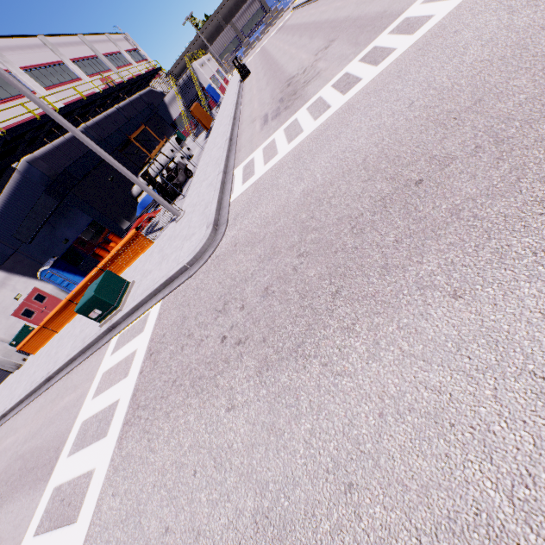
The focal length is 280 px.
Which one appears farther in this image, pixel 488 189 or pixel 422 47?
pixel 422 47

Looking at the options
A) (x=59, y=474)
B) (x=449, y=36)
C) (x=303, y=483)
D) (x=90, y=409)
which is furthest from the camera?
(x=90, y=409)

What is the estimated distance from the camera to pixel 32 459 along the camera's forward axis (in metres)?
8.25

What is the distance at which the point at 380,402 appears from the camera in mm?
2743

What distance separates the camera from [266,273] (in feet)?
18.0

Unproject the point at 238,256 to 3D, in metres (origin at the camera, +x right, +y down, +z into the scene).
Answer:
(-0.83, -0.39, 6.77)

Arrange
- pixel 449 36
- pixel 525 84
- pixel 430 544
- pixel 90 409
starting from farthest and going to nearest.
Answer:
pixel 90 409 → pixel 449 36 → pixel 525 84 → pixel 430 544

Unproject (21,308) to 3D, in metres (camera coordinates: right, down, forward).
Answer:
(-18.60, 2.66, 20.50)

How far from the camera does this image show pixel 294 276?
15.9ft

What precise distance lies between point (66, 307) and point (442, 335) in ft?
60.1

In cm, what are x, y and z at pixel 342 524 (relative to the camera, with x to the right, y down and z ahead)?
(61, 219, 239)

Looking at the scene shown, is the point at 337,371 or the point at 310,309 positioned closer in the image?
the point at 337,371

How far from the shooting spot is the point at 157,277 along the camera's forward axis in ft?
30.9

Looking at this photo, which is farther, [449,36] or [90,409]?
[90,409]

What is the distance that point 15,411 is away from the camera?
1314 centimetres

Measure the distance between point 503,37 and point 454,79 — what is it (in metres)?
0.91

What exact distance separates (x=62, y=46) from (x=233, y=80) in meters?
21.3

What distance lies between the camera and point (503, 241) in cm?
285

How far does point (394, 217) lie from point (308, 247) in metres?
1.55

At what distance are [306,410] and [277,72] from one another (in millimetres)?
22263

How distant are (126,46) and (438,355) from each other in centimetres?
5738

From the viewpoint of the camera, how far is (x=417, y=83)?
5.78 meters

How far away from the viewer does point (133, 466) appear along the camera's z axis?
15.7 feet
